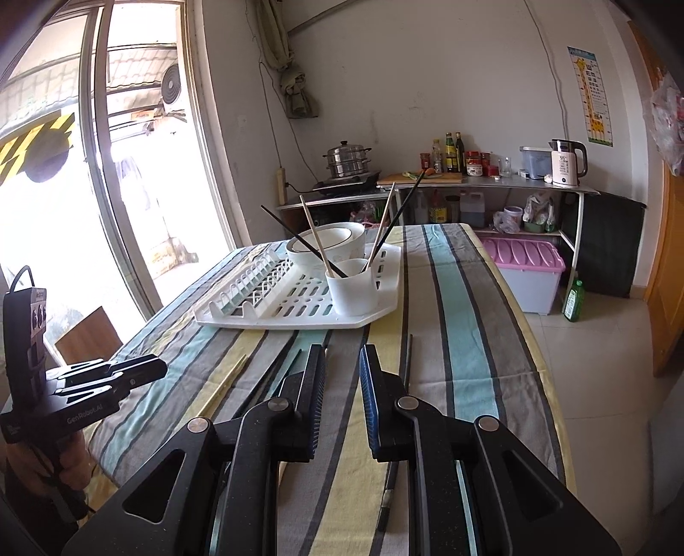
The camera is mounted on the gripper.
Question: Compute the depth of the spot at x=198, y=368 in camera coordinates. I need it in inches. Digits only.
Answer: 13.2

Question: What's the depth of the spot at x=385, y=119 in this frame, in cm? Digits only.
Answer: 144.2

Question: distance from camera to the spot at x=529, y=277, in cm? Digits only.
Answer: 108.6

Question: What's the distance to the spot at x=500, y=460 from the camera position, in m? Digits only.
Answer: 0.049

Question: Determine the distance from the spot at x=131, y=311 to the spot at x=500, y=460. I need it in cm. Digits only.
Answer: 134.9

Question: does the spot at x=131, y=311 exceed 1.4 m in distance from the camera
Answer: No

